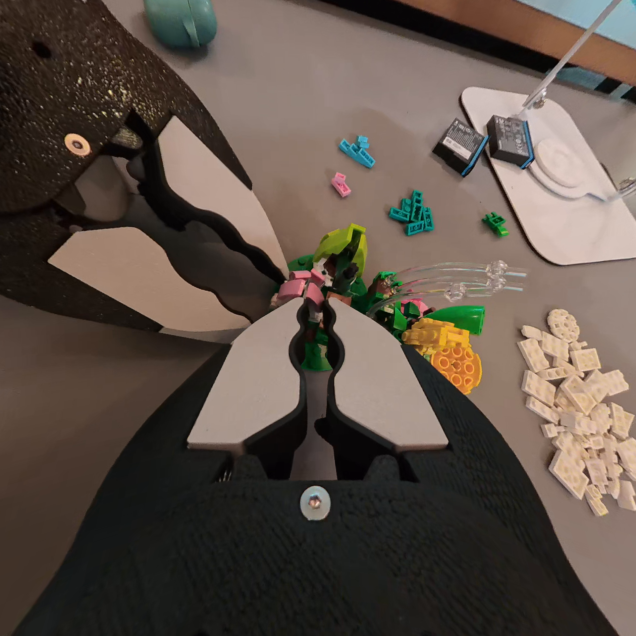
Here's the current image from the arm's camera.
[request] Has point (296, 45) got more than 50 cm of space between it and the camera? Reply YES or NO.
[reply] NO
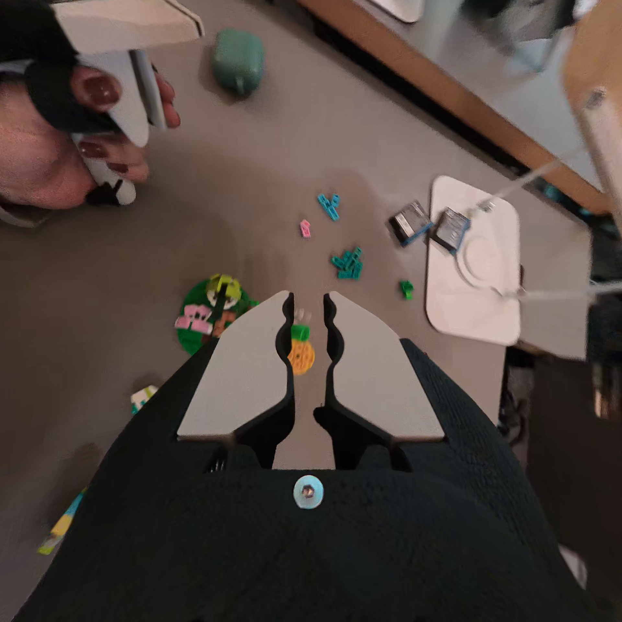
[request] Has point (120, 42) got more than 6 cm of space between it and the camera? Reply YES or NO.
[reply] YES
